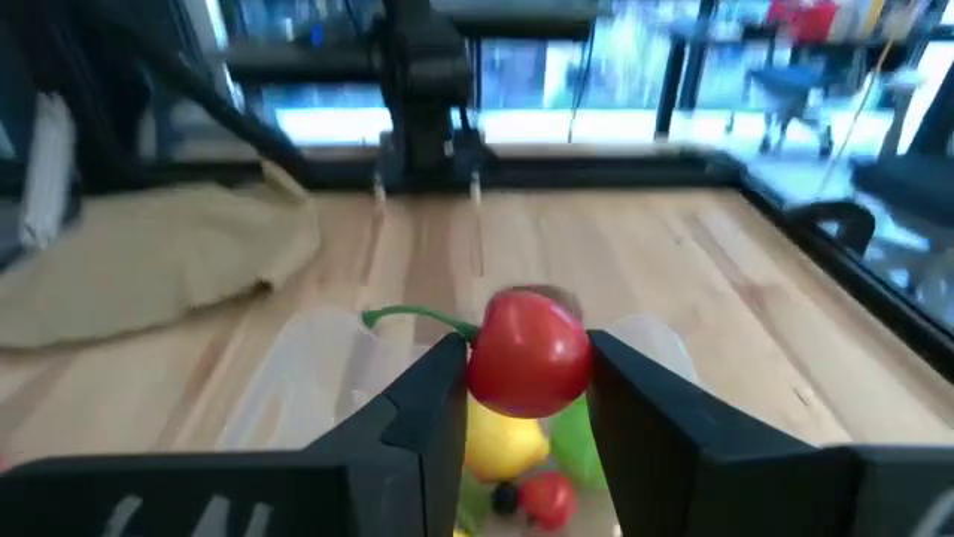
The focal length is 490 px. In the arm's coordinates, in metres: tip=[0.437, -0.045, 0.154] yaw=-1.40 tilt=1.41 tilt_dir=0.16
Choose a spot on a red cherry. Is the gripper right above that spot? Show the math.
Red cherry: at (525, 351)
Where the gripper would land: (531, 354)
Error right in the image ≈ -0.003 m
Error up in the image ≈ -0.012 m
Image right, in the arm's axes = (cos(yaw), sin(yaw)) = (cos(-1.40), sin(-1.40)) = (0.170, -0.985)
Image up, in the arm's axes = (-sin(yaw), cos(yaw)) = (0.985, 0.170)
Move = error right × image right + error up × image up = -0.003 × (0.170, -0.985) + (-0.012) × (0.985, 0.170) = (-0.012, 0.001) m
Goal = tip + move = (0.437, -0.045) + (-0.012, 0.001) = (0.425, -0.044) m
Distance to move = √((-0.012)² + 0.001²) = 0.012 m
Lined up (within 0.02 m)? 0.012 < 0.02, so yes
